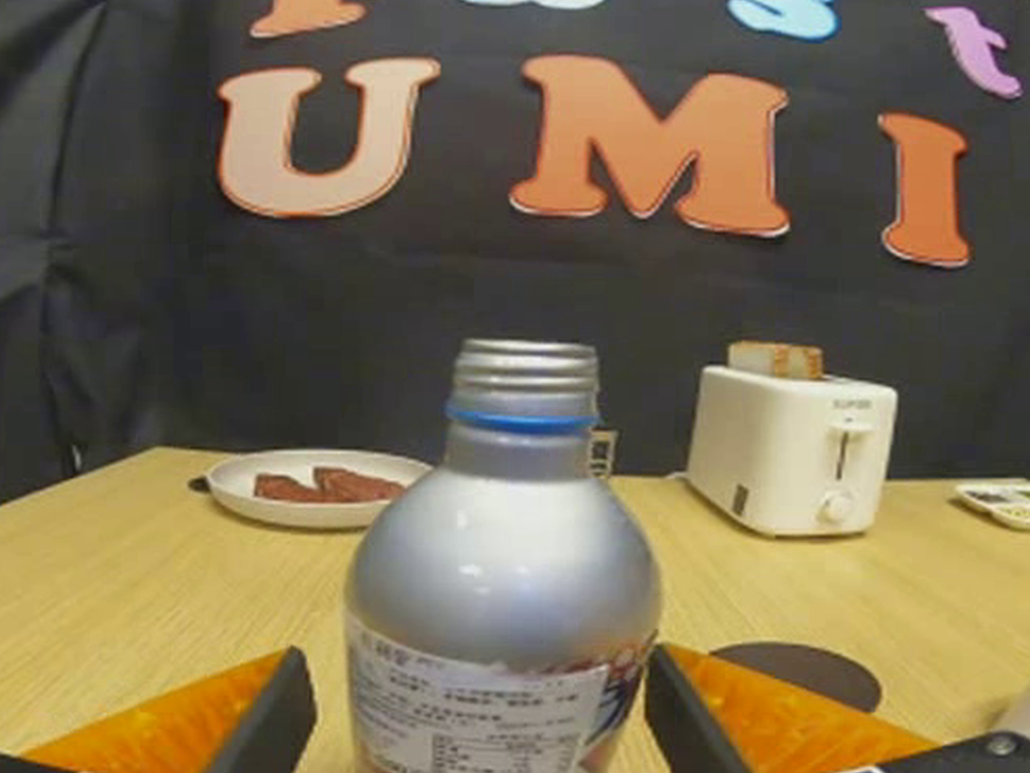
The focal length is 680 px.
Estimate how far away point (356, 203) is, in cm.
86.6
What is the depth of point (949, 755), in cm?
7.3
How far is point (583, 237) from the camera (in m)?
0.83
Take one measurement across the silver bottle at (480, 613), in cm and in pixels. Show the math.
True size: about 6.3 cm
Opposite edges: (345, 613), (661, 613)
Size in the image = 661 - 345 = 316 px
